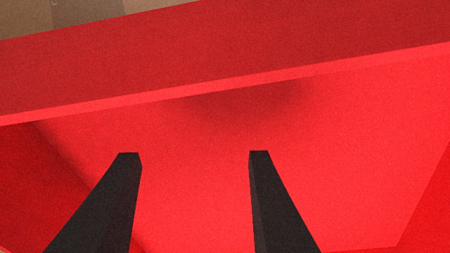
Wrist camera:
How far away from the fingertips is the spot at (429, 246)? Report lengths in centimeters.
~25.6 centimeters.
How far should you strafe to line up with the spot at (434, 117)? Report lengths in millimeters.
Right 154 millimeters.
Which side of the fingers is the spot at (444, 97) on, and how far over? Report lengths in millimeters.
Right 152 millimeters.
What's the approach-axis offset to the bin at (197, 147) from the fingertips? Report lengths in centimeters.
~6.7 centimeters.
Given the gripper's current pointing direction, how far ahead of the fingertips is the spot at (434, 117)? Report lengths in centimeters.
~6.5 centimeters.
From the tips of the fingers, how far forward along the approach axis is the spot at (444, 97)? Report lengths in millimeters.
~65 millimeters.
